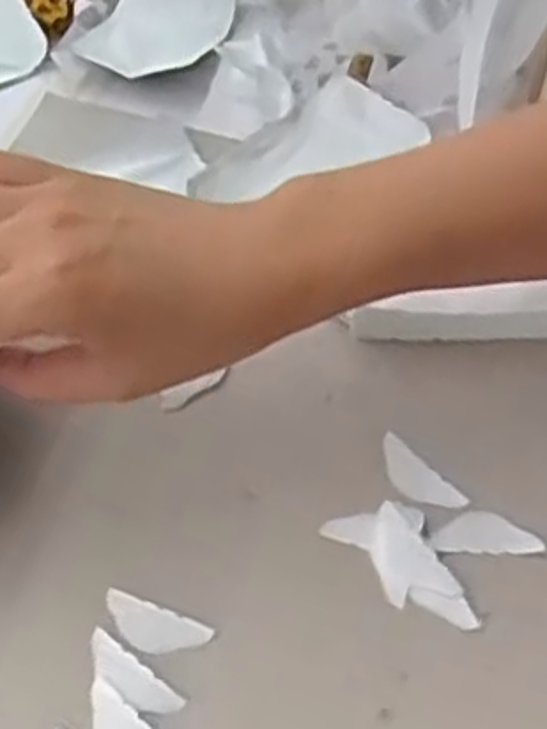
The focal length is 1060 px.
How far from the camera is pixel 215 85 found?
534 mm

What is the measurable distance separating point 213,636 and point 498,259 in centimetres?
16.8

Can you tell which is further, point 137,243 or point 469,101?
point 469,101

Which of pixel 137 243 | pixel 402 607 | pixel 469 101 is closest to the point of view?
pixel 137 243

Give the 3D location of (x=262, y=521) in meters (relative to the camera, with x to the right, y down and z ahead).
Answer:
(-0.005, 0.059, 0.409)

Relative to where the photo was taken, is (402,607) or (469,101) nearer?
(402,607)

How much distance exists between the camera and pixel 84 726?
0.364m

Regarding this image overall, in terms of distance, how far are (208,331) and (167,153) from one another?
20.0 centimetres

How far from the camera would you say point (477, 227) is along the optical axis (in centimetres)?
36.1

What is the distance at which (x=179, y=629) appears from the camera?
0.382 meters

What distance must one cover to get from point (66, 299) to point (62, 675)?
13.6cm

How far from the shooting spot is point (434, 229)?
35.5cm

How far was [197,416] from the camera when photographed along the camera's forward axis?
427mm

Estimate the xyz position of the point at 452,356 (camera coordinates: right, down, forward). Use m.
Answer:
(0.076, -0.004, 0.460)

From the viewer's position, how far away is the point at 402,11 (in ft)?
1.801

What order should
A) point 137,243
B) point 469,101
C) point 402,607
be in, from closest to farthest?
point 137,243, point 402,607, point 469,101

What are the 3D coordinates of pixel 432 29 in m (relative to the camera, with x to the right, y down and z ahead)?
(0.082, -0.173, 0.538)

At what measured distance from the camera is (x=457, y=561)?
0.398 m

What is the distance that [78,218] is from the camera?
1.135ft

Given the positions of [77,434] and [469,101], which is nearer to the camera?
[77,434]

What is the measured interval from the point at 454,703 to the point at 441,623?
0.028 metres

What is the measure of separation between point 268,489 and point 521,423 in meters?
0.106

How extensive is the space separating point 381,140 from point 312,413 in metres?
0.172
